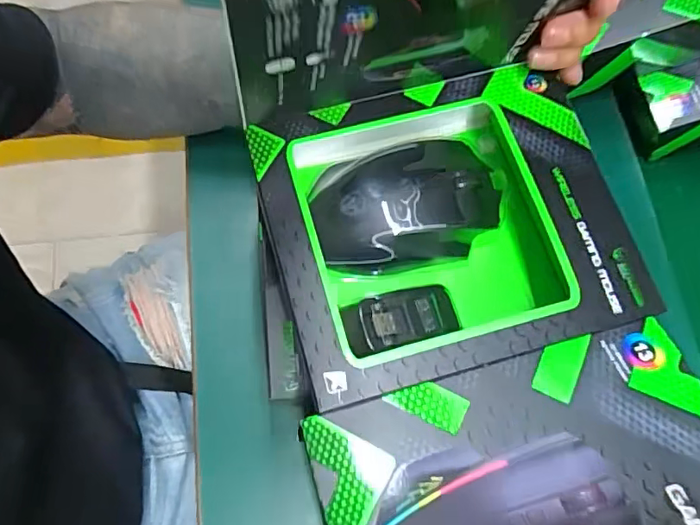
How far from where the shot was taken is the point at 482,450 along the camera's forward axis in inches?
9.33

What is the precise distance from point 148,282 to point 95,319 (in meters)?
0.061

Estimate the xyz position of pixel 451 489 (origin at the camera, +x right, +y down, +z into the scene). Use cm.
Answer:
(4.3, 9.7, 22.8)

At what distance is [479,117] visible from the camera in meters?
0.354

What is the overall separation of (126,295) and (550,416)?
42.0 cm

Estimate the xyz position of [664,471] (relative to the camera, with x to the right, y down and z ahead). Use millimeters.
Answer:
(134, 89, 231)

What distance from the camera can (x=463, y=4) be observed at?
0.226 meters

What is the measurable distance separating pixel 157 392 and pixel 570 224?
1.277ft

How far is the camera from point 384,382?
25.2cm

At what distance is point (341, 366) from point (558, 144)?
0.172 meters

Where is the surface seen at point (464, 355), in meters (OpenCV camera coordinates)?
(0.055, 0.045, 0.258)

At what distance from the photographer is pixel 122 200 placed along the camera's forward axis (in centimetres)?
106.4

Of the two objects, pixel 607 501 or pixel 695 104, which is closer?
pixel 607 501

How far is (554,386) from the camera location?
0.251 metres

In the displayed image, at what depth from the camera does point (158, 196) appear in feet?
3.490

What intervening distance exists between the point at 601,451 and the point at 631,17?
0.281 metres

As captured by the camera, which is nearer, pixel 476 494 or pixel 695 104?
pixel 476 494

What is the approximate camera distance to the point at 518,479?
0.757 ft

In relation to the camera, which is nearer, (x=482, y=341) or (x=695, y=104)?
(x=482, y=341)

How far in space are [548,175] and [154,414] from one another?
0.394 meters

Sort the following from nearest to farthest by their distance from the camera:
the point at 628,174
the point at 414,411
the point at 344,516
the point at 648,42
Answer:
the point at 344,516, the point at 414,411, the point at 648,42, the point at 628,174

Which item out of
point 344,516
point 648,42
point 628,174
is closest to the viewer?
point 344,516

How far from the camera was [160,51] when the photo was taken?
0.320 m
